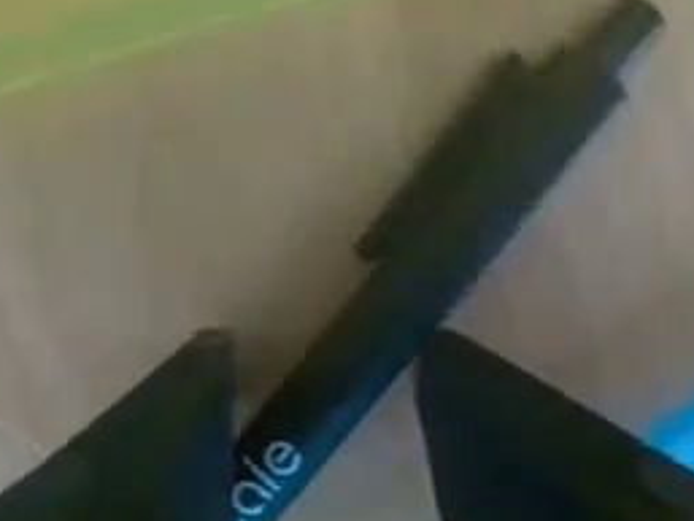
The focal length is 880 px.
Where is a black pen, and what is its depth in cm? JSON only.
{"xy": [444, 228], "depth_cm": 9.2}
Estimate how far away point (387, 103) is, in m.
0.09
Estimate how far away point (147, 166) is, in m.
0.10
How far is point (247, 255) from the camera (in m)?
0.10
